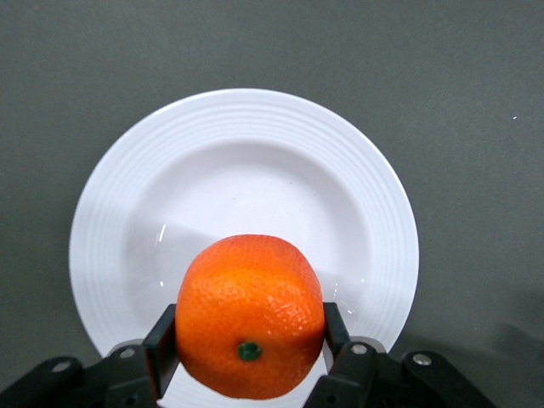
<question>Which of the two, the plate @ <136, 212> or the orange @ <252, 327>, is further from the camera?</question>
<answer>the plate</answer>
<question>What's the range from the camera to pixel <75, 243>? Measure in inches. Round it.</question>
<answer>8 in</answer>
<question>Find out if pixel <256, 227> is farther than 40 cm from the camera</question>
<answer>no</answer>
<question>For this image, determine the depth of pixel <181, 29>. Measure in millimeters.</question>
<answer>221 mm</answer>
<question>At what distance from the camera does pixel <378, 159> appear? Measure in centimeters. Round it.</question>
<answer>20 cm</answer>
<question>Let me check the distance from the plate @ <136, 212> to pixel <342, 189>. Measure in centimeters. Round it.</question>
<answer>13 cm</answer>
